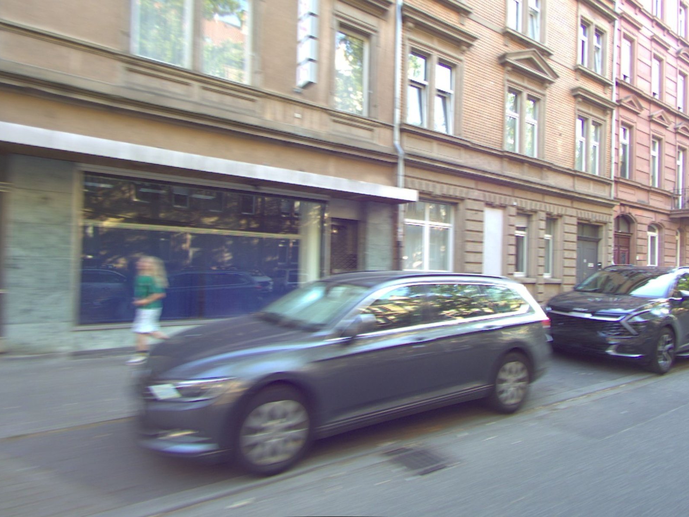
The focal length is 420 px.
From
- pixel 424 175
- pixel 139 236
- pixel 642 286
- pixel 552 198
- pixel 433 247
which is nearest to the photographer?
pixel 139 236

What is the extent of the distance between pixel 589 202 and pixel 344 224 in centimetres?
1000

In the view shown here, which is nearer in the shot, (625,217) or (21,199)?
(21,199)

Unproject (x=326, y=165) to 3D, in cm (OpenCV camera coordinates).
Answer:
(-42, -202, 957)

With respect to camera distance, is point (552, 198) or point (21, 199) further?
point (552, 198)

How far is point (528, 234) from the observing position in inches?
553

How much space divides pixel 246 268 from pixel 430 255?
5595 mm

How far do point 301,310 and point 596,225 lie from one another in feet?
53.4

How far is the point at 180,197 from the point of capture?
40.4ft

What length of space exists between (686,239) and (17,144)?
26.6m

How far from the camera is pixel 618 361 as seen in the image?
23.3 feet

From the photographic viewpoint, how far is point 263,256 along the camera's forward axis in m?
9.36

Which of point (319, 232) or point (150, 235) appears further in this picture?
point (319, 232)

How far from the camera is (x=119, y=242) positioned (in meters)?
7.77

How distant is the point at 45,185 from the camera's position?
664 centimetres

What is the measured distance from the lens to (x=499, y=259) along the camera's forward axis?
13.2 m

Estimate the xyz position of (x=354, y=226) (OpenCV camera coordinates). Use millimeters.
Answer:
(242, -767, 10638)

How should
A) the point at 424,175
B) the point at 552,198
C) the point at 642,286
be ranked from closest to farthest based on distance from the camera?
the point at 642,286, the point at 424,175, the point at 552,198

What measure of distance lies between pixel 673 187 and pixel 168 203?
23355 millimetres

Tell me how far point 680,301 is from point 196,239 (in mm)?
8849

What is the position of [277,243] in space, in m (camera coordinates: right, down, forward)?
(-1.53, -0.33, 9.60)

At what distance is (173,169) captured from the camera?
7.51 m

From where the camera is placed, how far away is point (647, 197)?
748 inches
